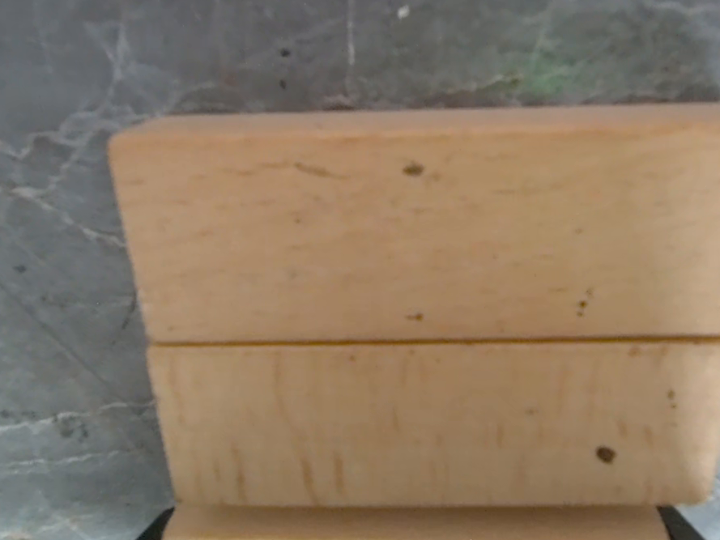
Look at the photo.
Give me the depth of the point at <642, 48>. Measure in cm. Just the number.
6.5
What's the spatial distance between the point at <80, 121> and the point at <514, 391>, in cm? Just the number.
6.7
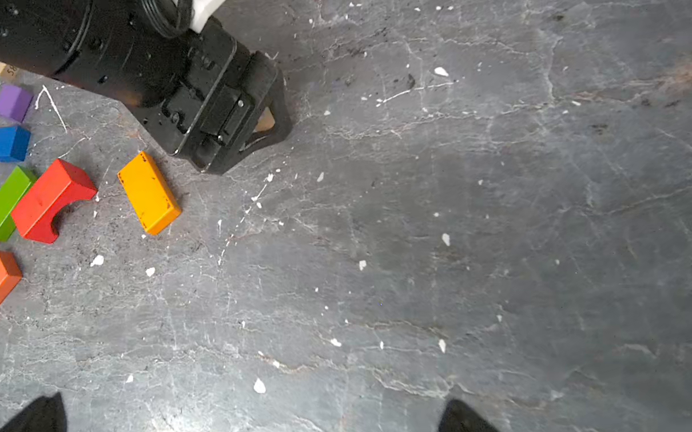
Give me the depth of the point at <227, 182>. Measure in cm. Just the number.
27.5
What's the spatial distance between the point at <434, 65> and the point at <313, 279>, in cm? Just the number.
15.7
